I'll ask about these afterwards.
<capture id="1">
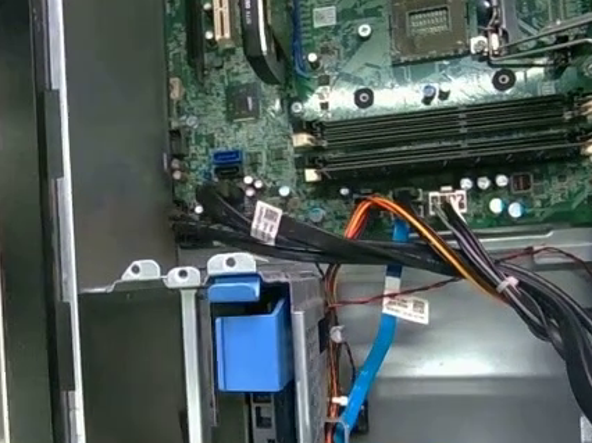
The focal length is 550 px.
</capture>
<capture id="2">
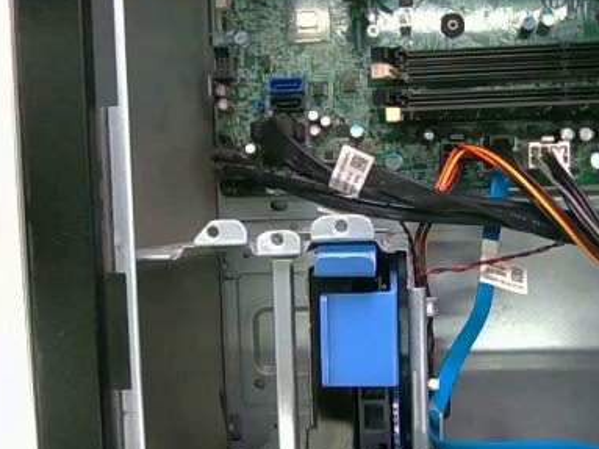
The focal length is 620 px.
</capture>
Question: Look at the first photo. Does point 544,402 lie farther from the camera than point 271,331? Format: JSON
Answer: {"result": true}

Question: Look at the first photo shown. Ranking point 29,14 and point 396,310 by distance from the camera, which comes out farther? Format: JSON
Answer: {"result": "point 396,310"}

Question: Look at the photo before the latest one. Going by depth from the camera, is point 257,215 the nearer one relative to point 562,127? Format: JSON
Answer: {"result": true}

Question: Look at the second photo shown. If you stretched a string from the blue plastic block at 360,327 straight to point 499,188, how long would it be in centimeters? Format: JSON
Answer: {"result_cm": 12.5}

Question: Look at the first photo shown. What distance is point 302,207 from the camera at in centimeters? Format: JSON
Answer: {"result_cm": 33.2}

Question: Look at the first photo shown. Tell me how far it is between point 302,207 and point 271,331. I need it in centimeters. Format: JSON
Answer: {"result_cm": 15.2}

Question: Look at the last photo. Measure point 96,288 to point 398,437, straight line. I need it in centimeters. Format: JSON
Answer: {"result_cm": 9.3}

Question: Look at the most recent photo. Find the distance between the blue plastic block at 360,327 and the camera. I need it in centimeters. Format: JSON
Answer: {"result_cm": 17.1}

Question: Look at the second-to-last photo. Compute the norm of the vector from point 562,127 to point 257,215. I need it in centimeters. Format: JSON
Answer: {"result_cm": 17.1}

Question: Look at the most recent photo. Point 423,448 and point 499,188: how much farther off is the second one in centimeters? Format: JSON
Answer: {"result_cm": 8.6}

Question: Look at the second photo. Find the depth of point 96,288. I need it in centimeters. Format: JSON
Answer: {"result_cm": 16.7}

